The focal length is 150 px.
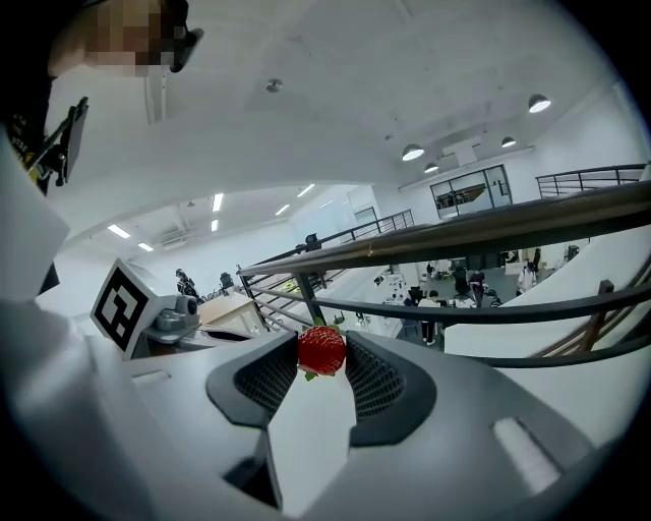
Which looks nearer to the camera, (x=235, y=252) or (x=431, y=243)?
(x=431, y=243)

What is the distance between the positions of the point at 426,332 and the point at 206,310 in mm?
5114

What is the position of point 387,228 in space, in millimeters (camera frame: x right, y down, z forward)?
(2216, -1026, 5168)

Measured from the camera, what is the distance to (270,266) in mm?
952

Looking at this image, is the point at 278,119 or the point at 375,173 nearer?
the point at 278,119

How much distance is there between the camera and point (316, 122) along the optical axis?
8.876 ft

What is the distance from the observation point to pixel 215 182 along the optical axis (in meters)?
1.664

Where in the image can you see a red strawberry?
[322,349]

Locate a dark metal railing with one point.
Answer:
(488,229)

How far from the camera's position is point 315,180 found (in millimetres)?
2795

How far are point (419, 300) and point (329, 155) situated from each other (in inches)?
214.10

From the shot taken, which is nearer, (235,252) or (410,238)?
(410,238)

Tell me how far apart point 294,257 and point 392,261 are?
468 millimetres

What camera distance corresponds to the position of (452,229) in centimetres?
24.5

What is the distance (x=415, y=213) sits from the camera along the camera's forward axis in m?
6.451

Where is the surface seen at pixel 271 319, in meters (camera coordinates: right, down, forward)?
(-0.641, 0.739, 1.700)

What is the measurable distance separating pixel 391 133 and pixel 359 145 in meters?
1.003

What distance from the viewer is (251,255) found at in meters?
7.087

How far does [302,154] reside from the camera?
2567 mm
